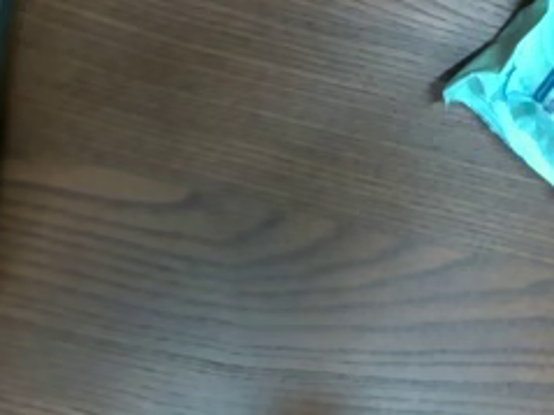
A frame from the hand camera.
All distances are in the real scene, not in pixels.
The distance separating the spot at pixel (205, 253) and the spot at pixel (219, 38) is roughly 10.1 centimeters.
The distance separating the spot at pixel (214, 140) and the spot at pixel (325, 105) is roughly 5.4 centimeters.
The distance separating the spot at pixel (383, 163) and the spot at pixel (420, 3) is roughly 7.4 centimeters.
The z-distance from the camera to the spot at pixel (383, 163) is 34.4 centimeters.
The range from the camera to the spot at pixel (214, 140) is 35.0 centimeters.
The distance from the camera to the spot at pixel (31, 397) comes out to 39.3 centimeters.
